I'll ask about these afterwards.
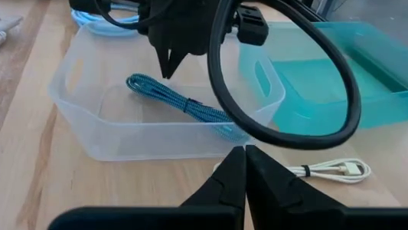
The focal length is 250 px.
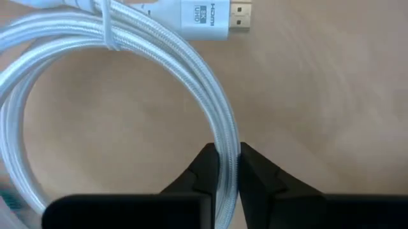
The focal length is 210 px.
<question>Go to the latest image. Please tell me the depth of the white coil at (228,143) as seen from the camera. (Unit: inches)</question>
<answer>3.6in</answer>
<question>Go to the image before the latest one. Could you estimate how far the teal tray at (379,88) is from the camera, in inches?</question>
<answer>15.3in</answer>
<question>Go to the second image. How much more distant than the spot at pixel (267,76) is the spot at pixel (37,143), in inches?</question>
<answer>1.0in</answer>
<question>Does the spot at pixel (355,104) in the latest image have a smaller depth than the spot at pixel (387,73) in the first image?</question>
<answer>Yep</answer>
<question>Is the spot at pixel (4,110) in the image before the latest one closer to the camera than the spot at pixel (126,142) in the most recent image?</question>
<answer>Nope</answer>
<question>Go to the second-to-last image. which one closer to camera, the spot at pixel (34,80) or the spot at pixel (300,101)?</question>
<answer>The spot at pixel (300,101)</answer>
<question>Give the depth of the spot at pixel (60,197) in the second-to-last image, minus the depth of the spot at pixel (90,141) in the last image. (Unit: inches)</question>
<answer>3.1in</answer>
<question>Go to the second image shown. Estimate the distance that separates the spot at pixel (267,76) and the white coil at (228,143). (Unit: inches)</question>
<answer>2.0in</answer>
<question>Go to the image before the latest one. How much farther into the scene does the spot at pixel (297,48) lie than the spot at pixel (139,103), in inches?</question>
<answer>3.9in</answer>
